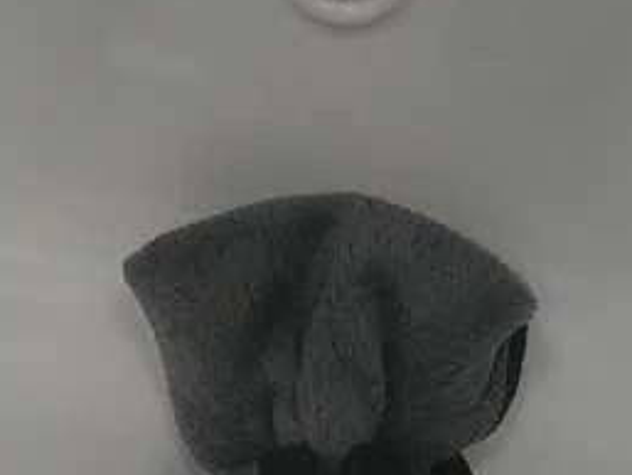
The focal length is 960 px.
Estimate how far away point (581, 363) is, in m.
0.233
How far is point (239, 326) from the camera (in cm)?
19.3
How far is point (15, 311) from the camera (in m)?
0.248
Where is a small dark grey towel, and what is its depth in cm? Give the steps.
Pixel: (328, 323)
Edges: (328, 472), (331, 194)
Size in the image = sqrt((331 - 328)^2 + (472 - 194)^2) = 278 px
Real size: about 5.5 cm
Depth = focal length * real size / size in the image = 960 * 5.5 / 278 = 19.0 cm
